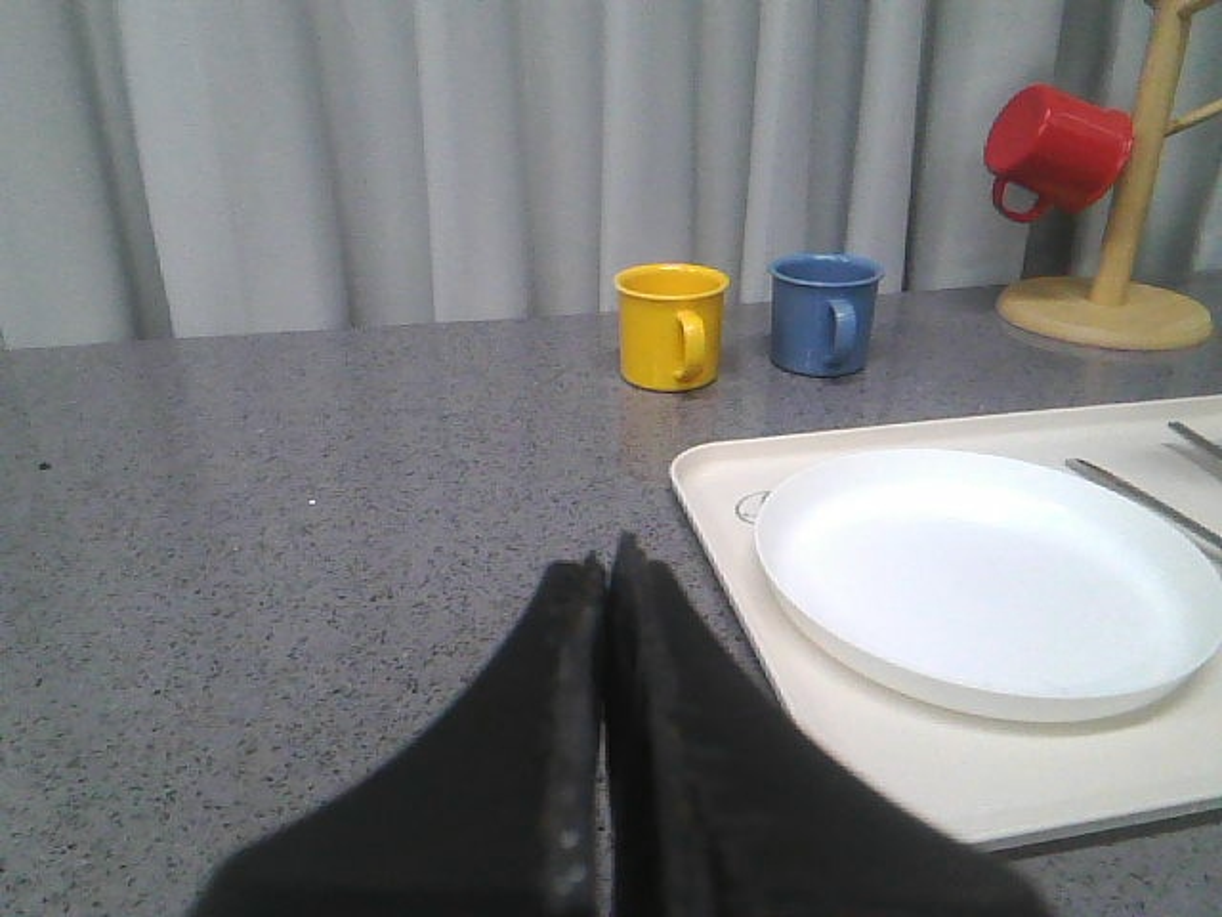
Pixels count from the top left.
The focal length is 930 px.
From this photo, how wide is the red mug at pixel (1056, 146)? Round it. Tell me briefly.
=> I'd put it at 10 cm.
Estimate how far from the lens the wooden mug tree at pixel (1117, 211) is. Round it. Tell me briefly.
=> Roughly 71 cm from the viewpoint.
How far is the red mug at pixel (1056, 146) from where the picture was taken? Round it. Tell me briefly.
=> Somewhere near 66 cm.
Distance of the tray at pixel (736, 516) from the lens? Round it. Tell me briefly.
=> Its depth is about 48 cm.
